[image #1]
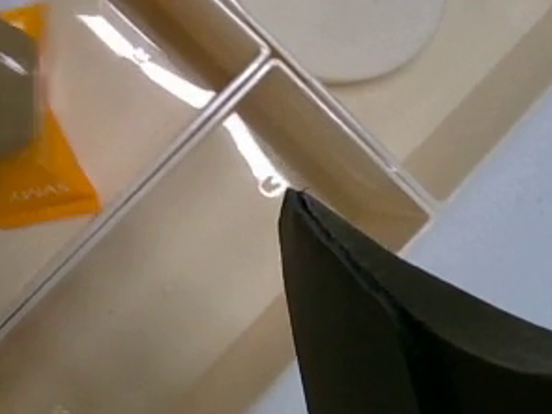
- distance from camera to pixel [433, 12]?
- Approx. 302 millimeters.
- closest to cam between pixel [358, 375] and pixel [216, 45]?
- Pixel [358, 375].
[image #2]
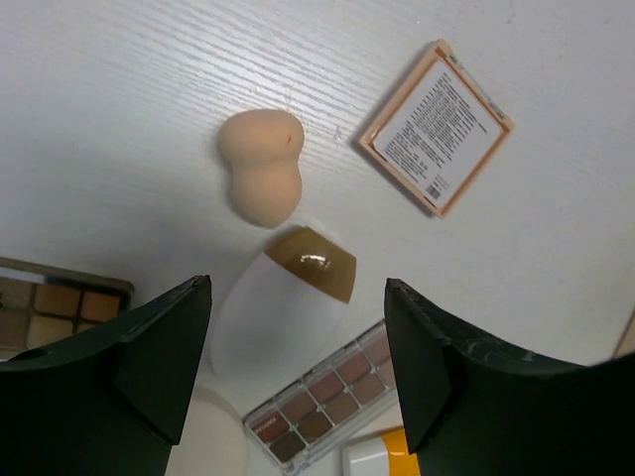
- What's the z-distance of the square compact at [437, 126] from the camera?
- Approx. 212 millimeters.
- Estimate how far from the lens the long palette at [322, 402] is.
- Approx. 245 millimeters.
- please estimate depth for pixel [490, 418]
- Approx. 61 millimeters.
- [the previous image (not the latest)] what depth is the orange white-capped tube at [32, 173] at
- Approx. 261 millimeters.
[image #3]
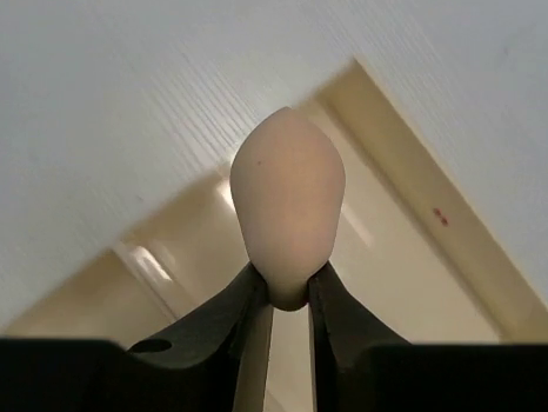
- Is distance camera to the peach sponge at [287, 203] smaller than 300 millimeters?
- Yes.
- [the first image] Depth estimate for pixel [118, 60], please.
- Approx. 290 millimeters.
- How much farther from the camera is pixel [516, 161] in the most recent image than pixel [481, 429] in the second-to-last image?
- 277 millimeters.
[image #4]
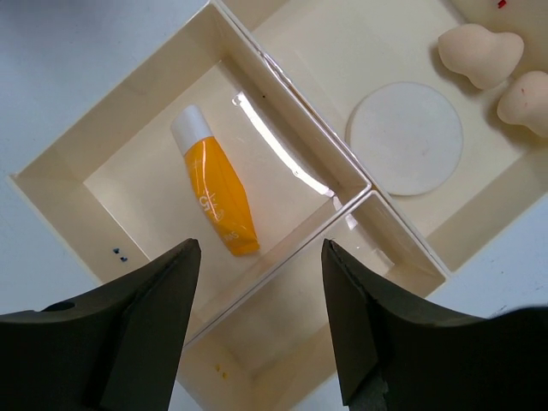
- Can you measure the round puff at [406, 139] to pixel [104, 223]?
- Approx. 237 millimeters.
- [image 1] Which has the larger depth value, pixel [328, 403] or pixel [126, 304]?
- Pixel [126, 304].
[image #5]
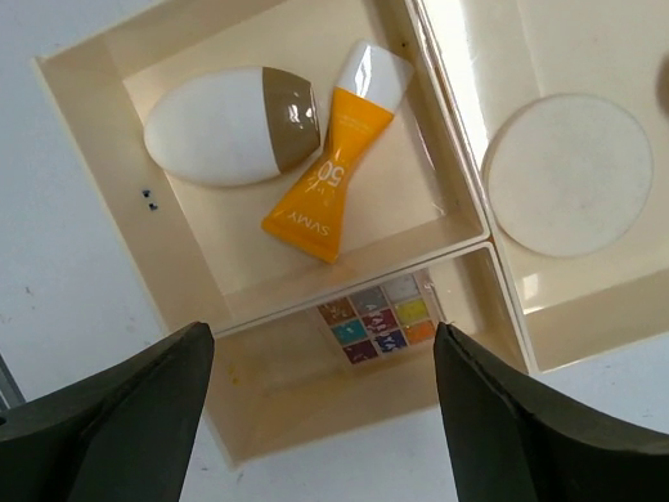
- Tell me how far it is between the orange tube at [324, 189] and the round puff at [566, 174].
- Approx. 131 millimeters.
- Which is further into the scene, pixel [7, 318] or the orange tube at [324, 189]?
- Pixel [7, 318].
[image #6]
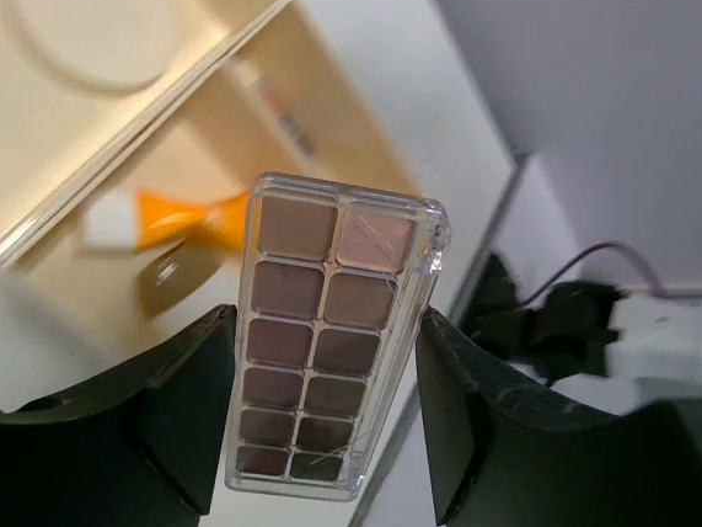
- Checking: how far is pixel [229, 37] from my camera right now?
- Approx. 329 millimeters.
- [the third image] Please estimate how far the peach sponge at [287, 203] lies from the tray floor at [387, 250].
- Approx. 211 millimeters.
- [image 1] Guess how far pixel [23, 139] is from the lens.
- Approx. 252 millimeters.
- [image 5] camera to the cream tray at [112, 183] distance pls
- Approx. 250 millimeters.
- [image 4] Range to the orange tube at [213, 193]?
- Approx. 239 millimeters.
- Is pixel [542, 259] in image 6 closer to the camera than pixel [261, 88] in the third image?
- No.
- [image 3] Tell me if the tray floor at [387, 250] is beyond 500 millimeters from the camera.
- No.
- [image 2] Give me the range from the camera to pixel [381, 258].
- Approx. 235 millimeters.
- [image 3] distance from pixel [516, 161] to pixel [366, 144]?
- Approx. 126 millimeters.
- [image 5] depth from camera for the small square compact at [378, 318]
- Approx. 285 millimeters.
